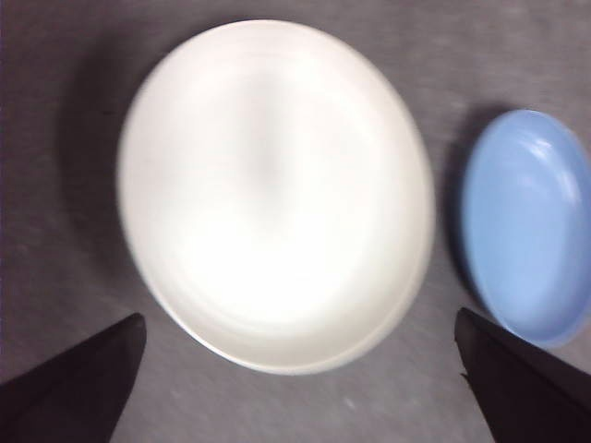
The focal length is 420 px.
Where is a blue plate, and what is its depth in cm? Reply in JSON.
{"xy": [526, 196], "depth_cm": 38.3}
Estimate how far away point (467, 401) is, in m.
0.34
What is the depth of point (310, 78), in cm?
28.3
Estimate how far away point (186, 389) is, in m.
0.23
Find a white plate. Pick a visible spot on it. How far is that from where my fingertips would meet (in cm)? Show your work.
Where the fingertips would meet: pixel (305, 322), depth ≈ 12.3 cm
White plate: pixel (275, 197), depth ≈ 26.8 cm
Forward = object depth - fingertip depth = 26.8 - 12.3 = 14.5 cm
Right of the fingertips ≈ -1.8 cm
Down from the fingertips ≈ -4.5 cm
Straight-line distance = sqrt(forward^2 + right^2 + down^2) = sqrt(14.5^2 + (-1.8)^2 + (-4.5)^2) = 15.3 cm
